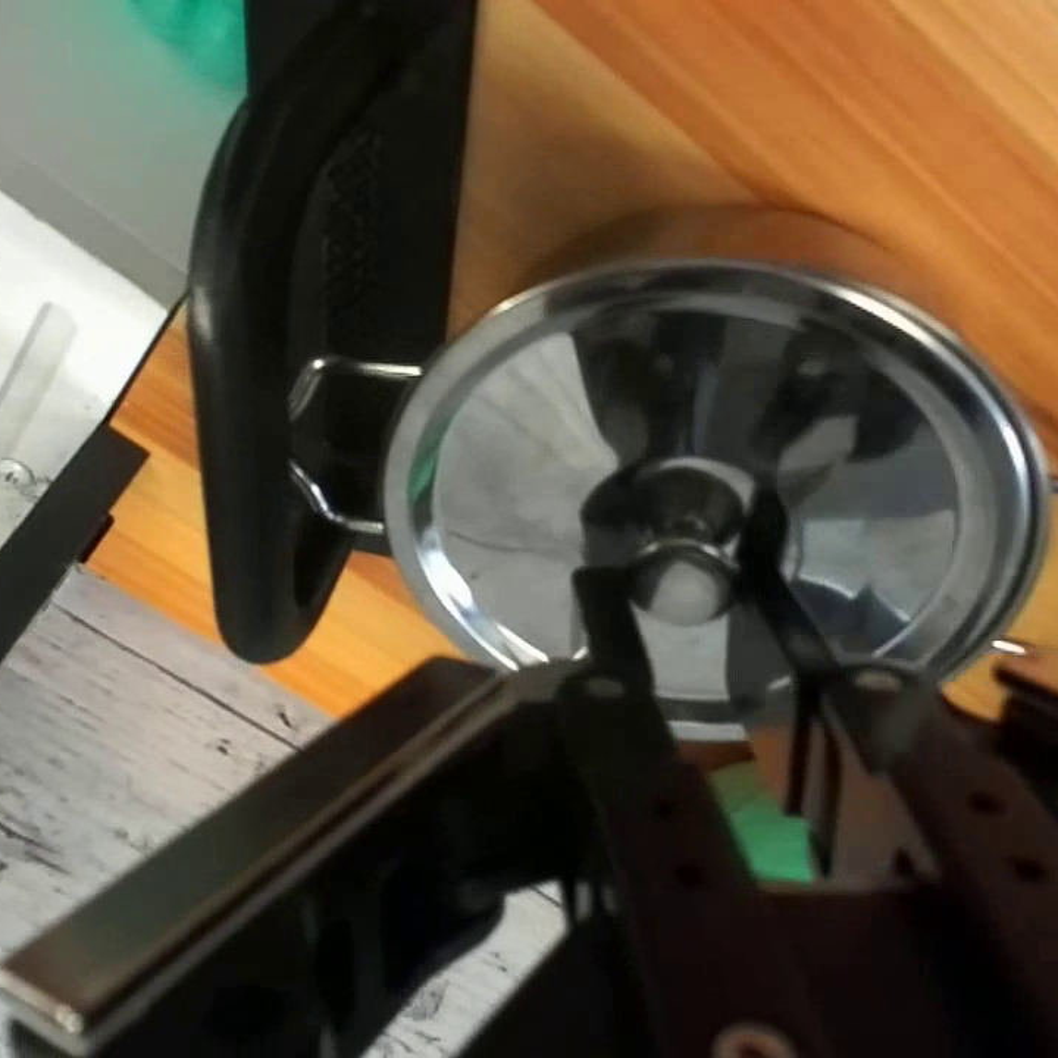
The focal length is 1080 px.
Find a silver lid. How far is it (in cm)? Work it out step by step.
Pixel: (666, 384)
Opposite edges: (386, 473), (1046, 511)
Size in the image = √((1046 - 386)² + (511 - 473)²) = 661 px
Physical size ≈ 10.4 cm
Distance from the camera = focal length × physical size / size in the image = 1080 × 10.4 / 661 = 17.0 cm
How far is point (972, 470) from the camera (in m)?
0.162
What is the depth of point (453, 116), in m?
0.157
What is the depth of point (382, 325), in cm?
17.8
